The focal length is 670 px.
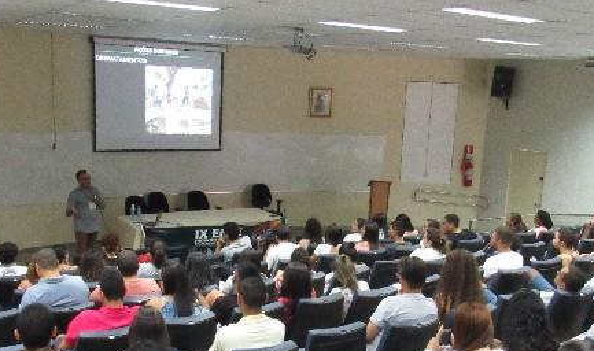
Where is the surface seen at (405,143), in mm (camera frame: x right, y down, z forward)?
(2383, -702, 14892)

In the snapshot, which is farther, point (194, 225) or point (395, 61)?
point (395, 61)

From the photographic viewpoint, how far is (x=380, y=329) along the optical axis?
4429 mm

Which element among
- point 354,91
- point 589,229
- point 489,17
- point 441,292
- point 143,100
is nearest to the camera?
point 441,292

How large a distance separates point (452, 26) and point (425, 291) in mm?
3788

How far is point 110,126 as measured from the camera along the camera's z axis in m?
11.5

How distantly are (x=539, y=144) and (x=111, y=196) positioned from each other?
8869mm

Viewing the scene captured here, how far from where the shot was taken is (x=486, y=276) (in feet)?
20.1

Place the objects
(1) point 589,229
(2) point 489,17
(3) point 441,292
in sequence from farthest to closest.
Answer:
(1) point 589,229 → (2) point 489,17 → (3) point 441,292

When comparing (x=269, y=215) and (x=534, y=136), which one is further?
(x=534, y=136)

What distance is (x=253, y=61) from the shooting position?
42.5 feet

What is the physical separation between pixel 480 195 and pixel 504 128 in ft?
5.36

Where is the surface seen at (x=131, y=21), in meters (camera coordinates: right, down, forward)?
(-2.13, -1.97, 8.76)

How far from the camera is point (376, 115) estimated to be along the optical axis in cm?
1448

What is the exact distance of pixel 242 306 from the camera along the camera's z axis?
12.9 feet

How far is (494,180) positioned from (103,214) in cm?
876

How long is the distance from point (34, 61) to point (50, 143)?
1300 millimetres

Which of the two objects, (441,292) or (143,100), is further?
(143,100)

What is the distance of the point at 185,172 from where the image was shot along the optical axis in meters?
12.5

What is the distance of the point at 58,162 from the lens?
36.3ft

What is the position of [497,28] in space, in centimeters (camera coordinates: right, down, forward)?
(236, -173, 807)

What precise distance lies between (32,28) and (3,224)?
3051mm

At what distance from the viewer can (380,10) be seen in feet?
22.3
